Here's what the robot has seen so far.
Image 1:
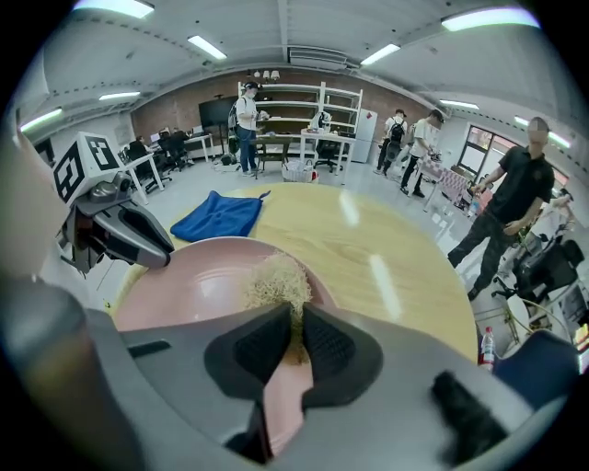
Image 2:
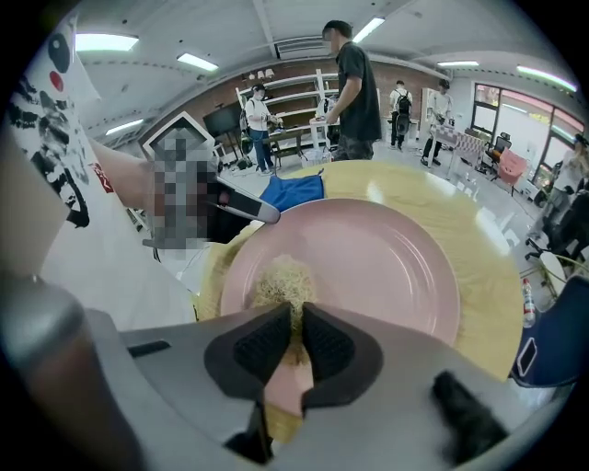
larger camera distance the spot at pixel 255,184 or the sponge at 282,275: the spot at pixel 255,184
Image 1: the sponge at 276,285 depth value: 11 centimeters
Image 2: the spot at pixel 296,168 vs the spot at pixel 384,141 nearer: the spot at pixel 296,168
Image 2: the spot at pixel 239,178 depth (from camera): 289 centimeters
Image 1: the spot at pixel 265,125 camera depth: 310 centimeters
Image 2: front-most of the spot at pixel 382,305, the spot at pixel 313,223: the spot at pixel 382,305
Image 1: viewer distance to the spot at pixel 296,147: 354 centimeters
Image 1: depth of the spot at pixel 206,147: 307 centimeters
